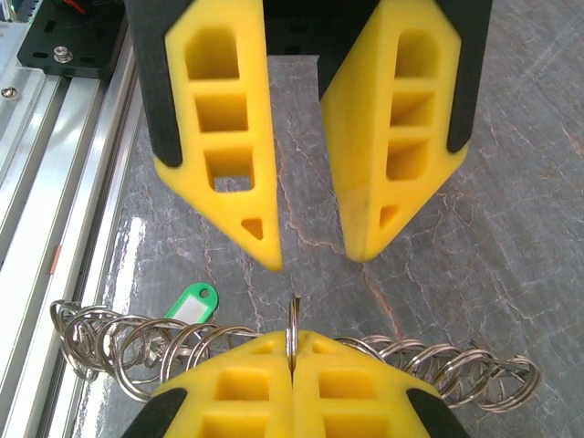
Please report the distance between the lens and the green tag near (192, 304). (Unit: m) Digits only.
0.219
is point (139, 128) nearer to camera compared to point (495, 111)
Yes
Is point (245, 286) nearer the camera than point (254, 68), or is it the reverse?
point (254, 68)
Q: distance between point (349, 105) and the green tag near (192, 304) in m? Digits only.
0.167
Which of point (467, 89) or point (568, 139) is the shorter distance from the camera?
point (467, 89)
